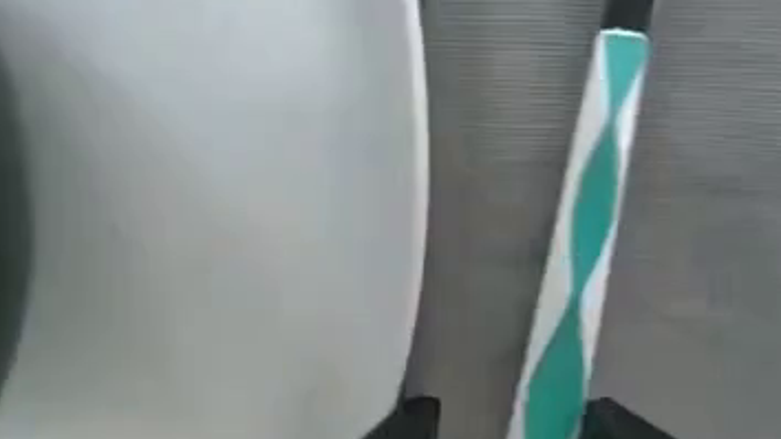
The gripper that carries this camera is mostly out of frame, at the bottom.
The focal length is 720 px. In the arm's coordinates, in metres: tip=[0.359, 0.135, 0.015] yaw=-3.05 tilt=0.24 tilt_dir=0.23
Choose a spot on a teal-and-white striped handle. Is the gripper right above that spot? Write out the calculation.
Teal-and-white striped handle: at (565, 318)
Going straight down, the gripper lands at: (533, 405)
Error right in the image ≈ 0.003 m
Error up in the image ≈ 0.016 m
Image right, in the arm's axes = (cos(yaw), sin(yaw)) = (cos(-3.05), sin(-3.05)) = (-0.996, -0.091)
Image up, in the arm's axes = (-sin(yaw), cos(yaw)) = (0.091, -0.996)
Move = error right × image right + error up × image up = 0.003 × (-0.996, -0.091) + 0.016 × (0.091, -0.996) = (-0.002, -0.016) m
New position = tip + move = (0.359, 0.135) + (-0.002, -0.016) = (0.357, 0.119) m
Length of the move = √((-0.002)² + (-0.016)²) = 0.016 m
Lined up (within 0.02 m)? 0.016 < 0.02, so yes
